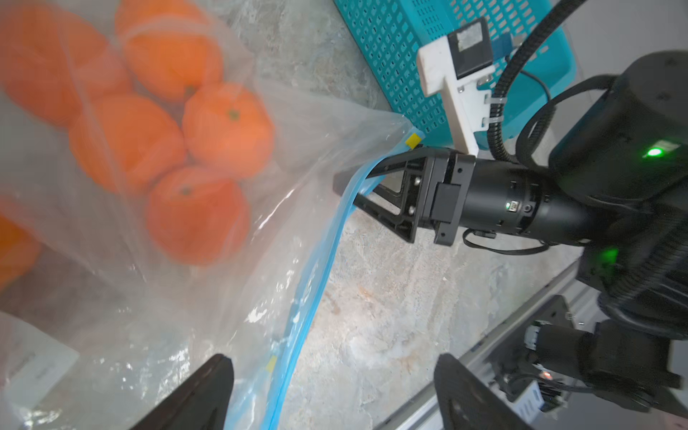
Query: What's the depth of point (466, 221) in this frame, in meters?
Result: 0.20 meters
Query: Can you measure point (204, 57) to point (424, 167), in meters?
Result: 0.21 meters
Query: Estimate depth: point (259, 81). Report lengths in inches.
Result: 11 inches
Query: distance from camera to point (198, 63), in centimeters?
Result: 21 centimeters
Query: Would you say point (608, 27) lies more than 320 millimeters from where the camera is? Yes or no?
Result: Yes
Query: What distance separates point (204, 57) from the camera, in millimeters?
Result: 210 millimeters
